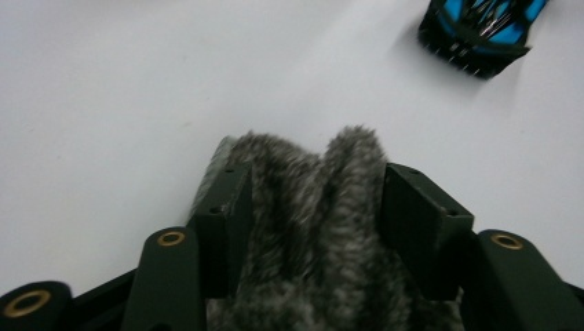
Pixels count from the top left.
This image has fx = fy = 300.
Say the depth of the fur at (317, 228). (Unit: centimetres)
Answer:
roughly 10.5 centimetres
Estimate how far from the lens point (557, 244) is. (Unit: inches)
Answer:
roughly 6.7 inches
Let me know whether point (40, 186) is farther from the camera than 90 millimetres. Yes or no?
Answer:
yes
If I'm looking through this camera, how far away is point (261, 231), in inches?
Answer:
roughly 4.2 inches
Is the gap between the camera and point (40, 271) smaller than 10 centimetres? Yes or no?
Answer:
no
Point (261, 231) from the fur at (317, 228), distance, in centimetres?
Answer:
roughly 2.0 centimetres
